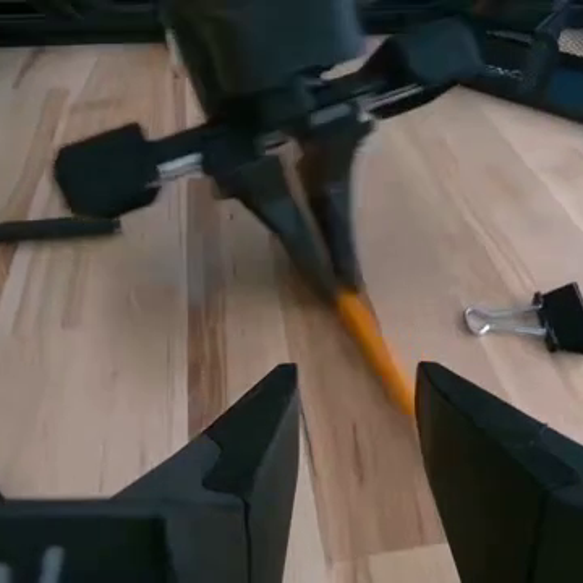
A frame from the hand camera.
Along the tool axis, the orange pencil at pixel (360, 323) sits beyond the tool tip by 12 centimeters.
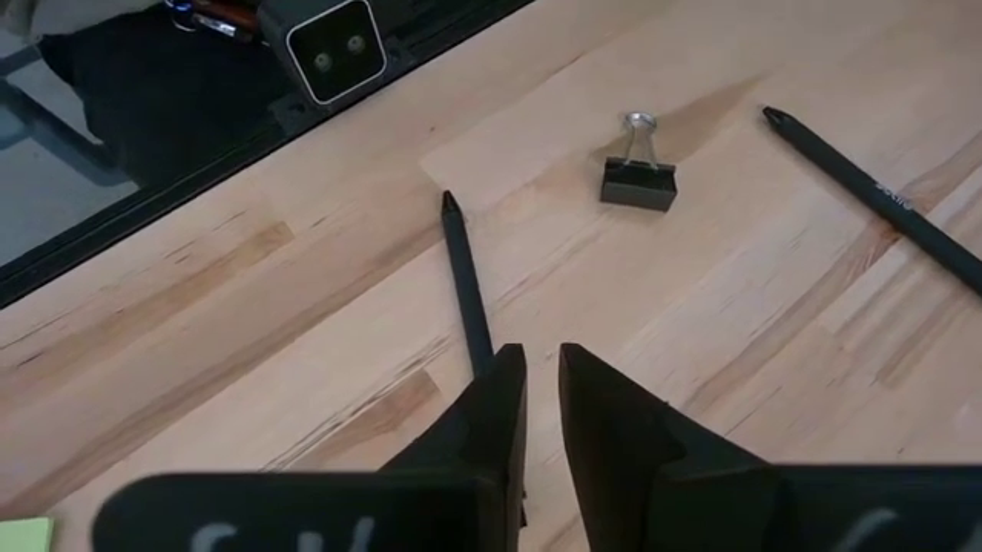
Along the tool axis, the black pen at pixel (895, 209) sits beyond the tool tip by 13 centimeters.
